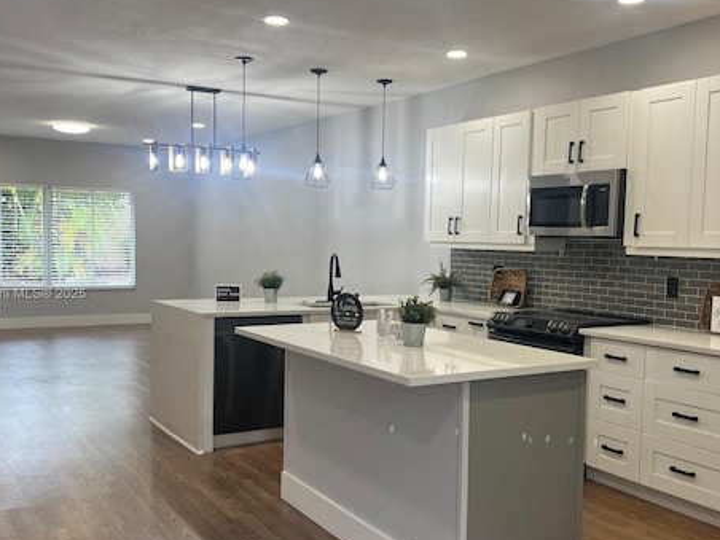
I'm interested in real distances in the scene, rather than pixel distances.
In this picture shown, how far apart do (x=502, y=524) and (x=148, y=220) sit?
948 centimetres

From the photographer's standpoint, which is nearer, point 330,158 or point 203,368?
point 203,368

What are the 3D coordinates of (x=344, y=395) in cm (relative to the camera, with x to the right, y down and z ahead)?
(-7, 58, 343)

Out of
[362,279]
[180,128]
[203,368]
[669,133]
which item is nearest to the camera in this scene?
[669,133]

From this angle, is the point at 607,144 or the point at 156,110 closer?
the point at 607,144

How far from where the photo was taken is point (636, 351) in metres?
3.87

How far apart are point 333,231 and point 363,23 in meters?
3.66

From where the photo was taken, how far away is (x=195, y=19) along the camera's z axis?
447 cm

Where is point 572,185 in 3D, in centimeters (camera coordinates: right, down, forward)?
(129, -51, 451)

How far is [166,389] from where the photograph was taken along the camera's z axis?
527 centimetres

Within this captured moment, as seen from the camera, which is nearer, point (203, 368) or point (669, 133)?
point (669, 133)

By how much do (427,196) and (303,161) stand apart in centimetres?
295

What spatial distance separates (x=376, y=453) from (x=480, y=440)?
652 millimetres

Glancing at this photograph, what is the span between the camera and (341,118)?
25.4 ft

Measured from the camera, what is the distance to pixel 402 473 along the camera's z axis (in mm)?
3020

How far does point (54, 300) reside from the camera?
10.8m

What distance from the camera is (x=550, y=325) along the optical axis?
14.1ft

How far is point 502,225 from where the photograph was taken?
5109 millimetres

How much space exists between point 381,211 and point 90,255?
5613 mm

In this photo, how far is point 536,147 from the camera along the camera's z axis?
4.87m

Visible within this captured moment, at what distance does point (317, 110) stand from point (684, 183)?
14.2 ft

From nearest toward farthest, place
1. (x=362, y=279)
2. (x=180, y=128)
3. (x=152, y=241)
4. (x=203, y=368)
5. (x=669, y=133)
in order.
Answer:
(x=669, y=133) < (x=203, y=368) < (x=362, y=279) < (x=180, y=128) < (x=152, y=241)

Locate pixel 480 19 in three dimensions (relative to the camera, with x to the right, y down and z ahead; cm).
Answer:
(69, -143, 433)
